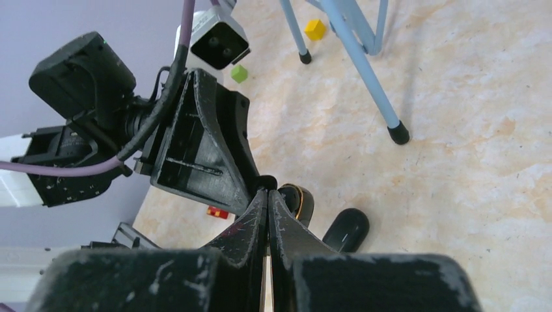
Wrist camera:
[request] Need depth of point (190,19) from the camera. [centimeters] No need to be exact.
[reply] 18cm.
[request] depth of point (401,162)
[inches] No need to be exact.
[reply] 13in.
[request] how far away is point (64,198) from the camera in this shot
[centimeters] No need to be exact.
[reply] 28cm.
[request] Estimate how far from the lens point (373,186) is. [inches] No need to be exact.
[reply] 13in.
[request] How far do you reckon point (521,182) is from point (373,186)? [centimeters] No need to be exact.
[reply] 13cm.
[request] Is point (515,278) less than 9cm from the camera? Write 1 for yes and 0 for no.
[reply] 0
